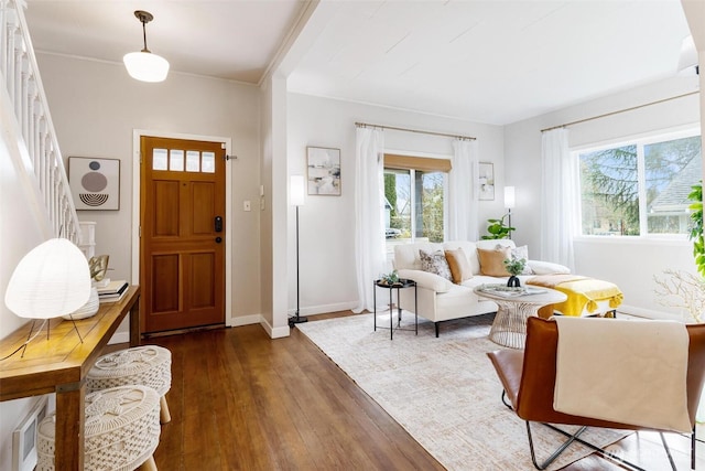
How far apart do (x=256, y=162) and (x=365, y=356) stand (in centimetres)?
247

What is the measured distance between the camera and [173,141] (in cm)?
360

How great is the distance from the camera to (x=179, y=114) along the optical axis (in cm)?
361

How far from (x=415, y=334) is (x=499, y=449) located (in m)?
1.75

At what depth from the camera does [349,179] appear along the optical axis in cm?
452

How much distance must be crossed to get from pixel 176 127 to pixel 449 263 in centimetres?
329

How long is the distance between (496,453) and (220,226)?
3239 mm

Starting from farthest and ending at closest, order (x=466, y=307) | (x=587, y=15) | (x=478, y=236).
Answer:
1. (x=478, y=236)
2. (x=466, y=307)
3. (x=587, y=15)

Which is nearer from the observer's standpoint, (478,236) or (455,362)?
(455,362)

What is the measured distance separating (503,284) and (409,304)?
1004 millimetres

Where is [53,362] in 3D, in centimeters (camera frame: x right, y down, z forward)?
(-97, 41, 111)

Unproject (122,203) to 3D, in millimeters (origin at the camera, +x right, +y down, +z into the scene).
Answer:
(-2272, -316, 3398)

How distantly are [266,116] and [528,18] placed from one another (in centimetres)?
258

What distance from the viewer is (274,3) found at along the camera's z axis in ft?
8.17

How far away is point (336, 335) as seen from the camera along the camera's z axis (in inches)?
137

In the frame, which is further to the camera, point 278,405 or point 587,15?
point 587,15

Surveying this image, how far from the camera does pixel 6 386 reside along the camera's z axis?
3.27 feet

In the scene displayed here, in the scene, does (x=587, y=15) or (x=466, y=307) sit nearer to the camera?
(x=587, y=15)

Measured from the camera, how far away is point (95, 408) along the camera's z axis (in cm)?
140

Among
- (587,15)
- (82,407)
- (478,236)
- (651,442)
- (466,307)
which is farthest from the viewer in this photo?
(478,236)

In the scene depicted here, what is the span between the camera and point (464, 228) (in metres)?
5.22

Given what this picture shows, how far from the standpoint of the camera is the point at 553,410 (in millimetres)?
1451

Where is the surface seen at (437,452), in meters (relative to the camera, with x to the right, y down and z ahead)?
(0.42, 1.07, 1.70)
